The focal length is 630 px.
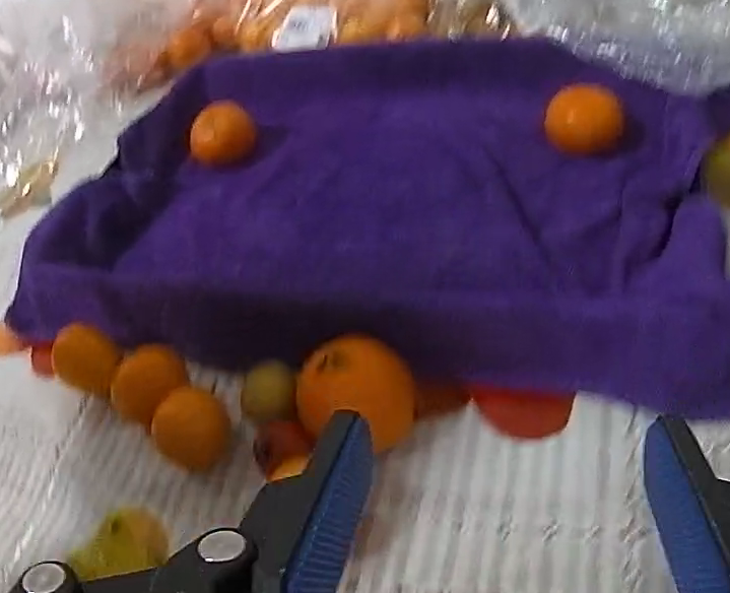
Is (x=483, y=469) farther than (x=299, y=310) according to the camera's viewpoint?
No

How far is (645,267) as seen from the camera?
0.237 metres

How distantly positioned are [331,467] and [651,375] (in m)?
0.141

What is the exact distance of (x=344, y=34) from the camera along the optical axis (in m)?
0.421

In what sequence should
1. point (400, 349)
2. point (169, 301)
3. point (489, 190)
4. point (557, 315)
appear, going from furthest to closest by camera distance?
point (489, 190), point (169, 301), point (400, 349), point (557, 315)

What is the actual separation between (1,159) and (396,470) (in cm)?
41.1

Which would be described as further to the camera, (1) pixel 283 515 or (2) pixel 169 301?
(2) pixel 169 301

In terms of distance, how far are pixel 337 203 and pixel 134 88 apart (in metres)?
0.261

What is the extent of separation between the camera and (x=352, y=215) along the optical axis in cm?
31.5

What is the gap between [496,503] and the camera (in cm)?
20.3

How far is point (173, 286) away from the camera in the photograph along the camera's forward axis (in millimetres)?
264

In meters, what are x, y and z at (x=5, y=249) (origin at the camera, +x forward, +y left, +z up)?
(0.401, 0.265, 0.030)

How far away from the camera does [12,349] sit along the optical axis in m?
0.323

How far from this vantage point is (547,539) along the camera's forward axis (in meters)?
0.188

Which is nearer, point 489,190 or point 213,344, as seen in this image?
point 213,344

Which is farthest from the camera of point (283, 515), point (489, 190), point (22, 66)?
point (22, 66)

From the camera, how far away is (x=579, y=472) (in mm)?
201

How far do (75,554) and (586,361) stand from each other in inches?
8.70

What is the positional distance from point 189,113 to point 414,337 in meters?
0.262

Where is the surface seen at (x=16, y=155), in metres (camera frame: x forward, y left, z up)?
(0.439, 0.287, 0.105)

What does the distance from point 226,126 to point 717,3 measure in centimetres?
29.4

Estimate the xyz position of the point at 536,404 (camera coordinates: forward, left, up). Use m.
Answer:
(0.224, -0.063, -0.041)

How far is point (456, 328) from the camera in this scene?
0.223m
